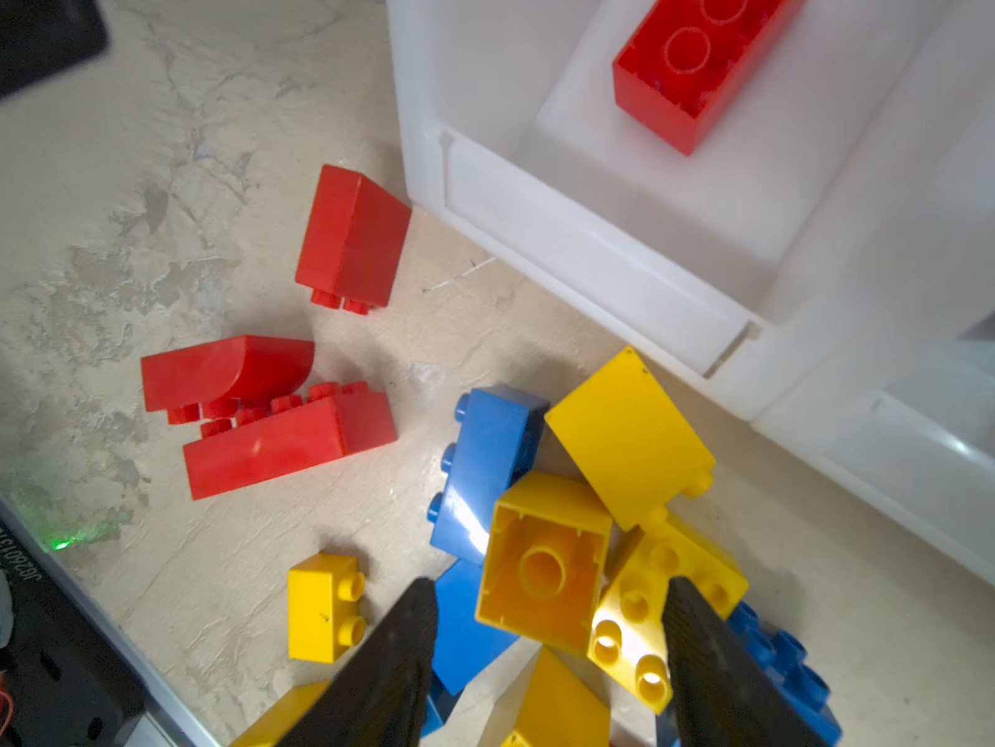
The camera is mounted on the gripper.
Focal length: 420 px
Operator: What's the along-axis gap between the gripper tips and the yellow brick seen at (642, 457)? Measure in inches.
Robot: 1.3 inches
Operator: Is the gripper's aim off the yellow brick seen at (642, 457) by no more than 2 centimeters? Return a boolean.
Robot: false
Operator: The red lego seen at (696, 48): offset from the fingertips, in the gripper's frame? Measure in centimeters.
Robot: 4.5 centimeters right, 11.1 centimeters up and 8.9 centimeters forward
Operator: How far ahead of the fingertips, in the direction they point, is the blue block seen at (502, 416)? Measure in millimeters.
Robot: 46 millimeters
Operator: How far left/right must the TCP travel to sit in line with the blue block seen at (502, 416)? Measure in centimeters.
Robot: 1.3 centimeters left
